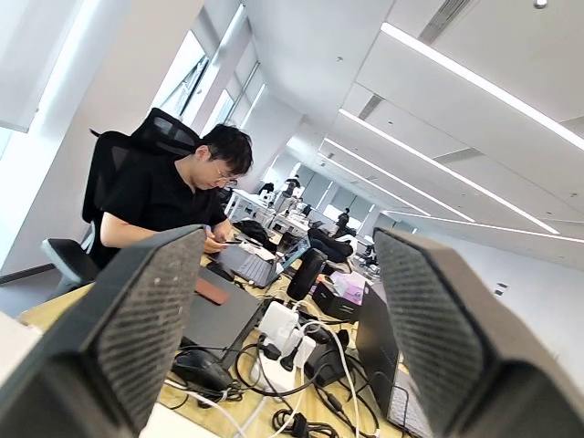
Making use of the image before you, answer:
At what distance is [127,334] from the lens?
2.35 inches

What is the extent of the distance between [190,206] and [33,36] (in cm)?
95.4

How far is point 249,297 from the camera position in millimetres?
851

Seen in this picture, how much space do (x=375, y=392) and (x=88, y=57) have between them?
5.184 ft

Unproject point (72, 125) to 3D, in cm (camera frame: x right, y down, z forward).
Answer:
(-91.6, -42.3, 116.4)

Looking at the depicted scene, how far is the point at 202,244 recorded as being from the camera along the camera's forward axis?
95mm

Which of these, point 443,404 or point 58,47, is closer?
point 443,404

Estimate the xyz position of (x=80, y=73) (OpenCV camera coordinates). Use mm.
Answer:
(-854, -622, 1123)

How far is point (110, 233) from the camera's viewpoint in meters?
0.845

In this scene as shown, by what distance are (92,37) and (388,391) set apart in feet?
5.310

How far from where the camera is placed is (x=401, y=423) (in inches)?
26.16

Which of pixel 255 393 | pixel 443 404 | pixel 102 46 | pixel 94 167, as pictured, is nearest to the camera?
pixel 443 404

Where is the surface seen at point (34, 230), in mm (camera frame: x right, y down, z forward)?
(-1190, 22, 1283)

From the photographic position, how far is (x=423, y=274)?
0.224 feet

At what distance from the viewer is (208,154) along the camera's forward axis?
944mm

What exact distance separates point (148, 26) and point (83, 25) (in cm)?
25.6

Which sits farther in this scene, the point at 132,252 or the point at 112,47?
the point at 112,47

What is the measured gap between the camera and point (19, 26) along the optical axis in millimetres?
1031

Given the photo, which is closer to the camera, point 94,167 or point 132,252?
point 132,252

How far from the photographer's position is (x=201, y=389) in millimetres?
458

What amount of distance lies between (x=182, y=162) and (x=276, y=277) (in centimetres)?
58.2

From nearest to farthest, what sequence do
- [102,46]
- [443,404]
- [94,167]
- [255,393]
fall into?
[443,404] → [255,393] → [94,167] → [102,46]

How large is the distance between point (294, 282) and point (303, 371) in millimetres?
499
